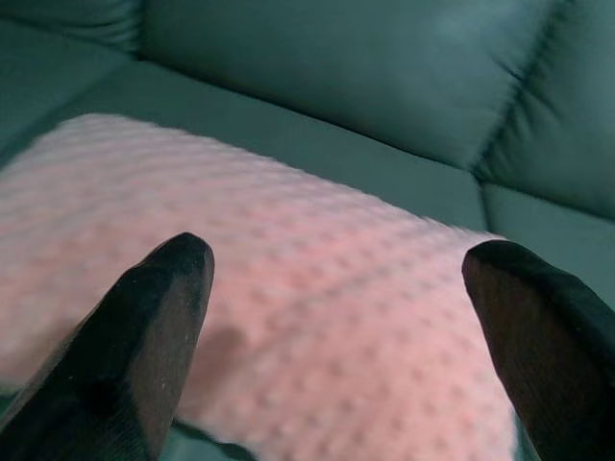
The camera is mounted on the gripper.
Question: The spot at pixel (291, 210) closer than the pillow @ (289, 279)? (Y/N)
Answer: N

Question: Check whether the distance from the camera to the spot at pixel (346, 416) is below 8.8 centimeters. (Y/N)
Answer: N

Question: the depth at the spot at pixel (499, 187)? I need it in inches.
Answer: 22.2 inches

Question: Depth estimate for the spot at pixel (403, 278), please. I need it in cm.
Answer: 25.5 centimeters

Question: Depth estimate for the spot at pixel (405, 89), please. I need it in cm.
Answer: 51.8 centimeters

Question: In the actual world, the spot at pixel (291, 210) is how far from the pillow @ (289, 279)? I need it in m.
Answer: 0.058 meters

